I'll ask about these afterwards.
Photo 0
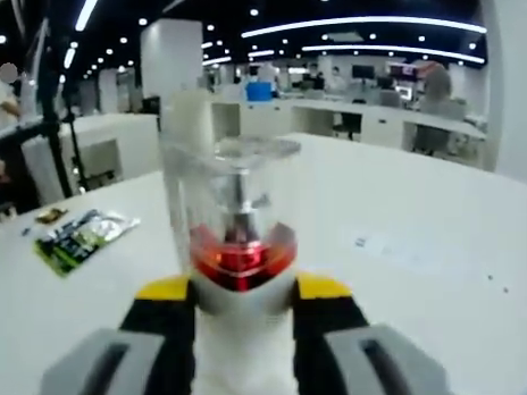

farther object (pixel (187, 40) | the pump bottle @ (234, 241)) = Pixel (187, 40)
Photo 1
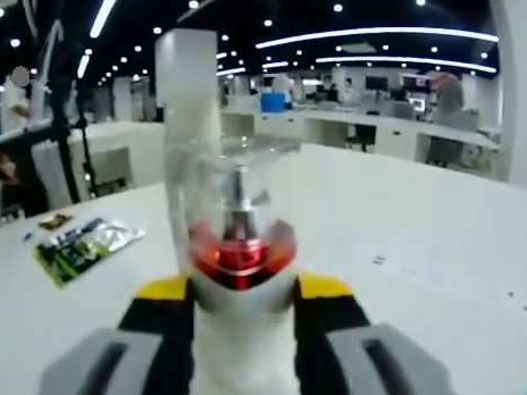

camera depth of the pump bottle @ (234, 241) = 0.08 metres
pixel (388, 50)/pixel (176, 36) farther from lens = Pixel (388, 50)
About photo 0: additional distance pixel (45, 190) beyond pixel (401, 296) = 0.88 metres
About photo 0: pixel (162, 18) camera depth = 3.31 metres
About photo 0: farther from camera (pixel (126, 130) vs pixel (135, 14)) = Pixel (135, 14)
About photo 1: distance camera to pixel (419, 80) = 3.44 metres
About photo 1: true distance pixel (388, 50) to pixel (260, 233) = 6.11 metres
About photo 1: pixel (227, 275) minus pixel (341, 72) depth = -4.74 metres
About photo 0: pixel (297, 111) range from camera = 2.46 metres
